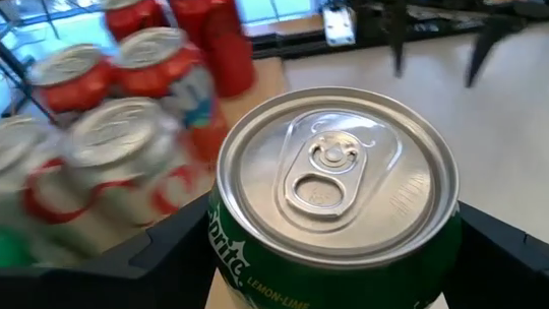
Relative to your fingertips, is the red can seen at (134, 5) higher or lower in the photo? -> higher
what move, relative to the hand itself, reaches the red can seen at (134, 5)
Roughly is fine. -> left 15 centimeters / up 8 centimeters / forward 24 centimeters
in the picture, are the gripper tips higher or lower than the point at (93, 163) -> lower
